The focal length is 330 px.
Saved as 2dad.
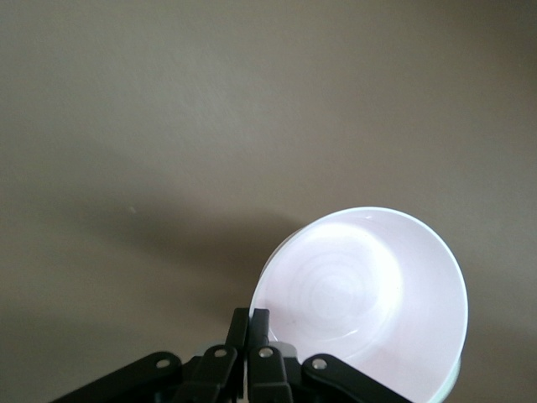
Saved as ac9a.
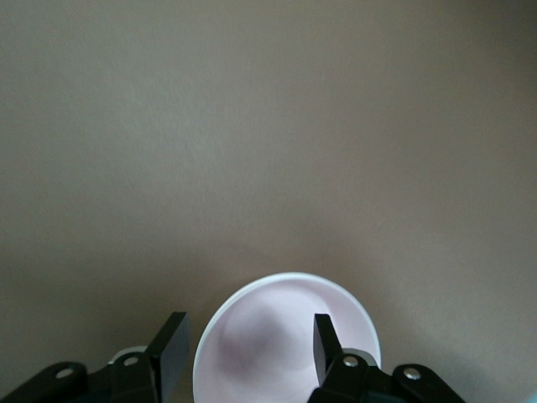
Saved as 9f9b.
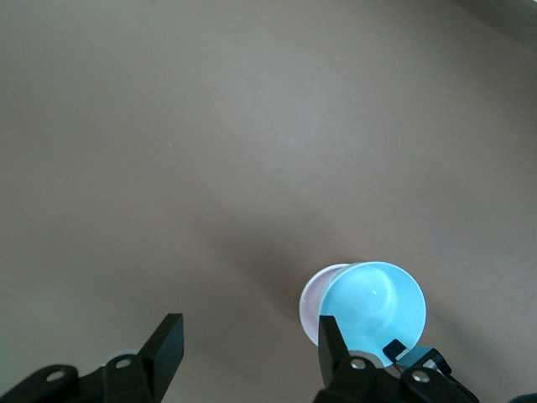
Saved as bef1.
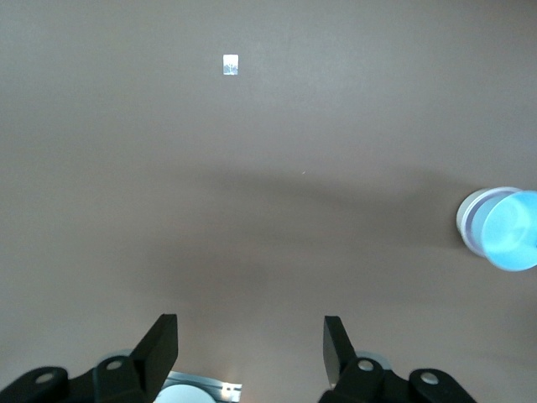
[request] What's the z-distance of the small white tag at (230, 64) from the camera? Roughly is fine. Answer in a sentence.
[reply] Its depth is about 530 mm.
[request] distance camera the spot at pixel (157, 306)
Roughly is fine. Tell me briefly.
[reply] Estimated at 675 mm.
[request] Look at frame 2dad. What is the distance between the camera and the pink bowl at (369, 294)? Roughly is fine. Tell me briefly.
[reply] 209 mm from the camera.
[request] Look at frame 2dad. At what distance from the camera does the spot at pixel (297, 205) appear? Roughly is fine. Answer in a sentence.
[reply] It's about 331 mm away.
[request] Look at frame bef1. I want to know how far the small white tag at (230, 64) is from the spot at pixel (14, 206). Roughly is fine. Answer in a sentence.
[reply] It comes to 509 mm.
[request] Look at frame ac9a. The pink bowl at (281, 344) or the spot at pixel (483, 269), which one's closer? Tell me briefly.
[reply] The pink bowl at (281, 344).
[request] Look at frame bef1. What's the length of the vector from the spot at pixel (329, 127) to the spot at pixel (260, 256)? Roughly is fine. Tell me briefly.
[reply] About 266 mm apart.
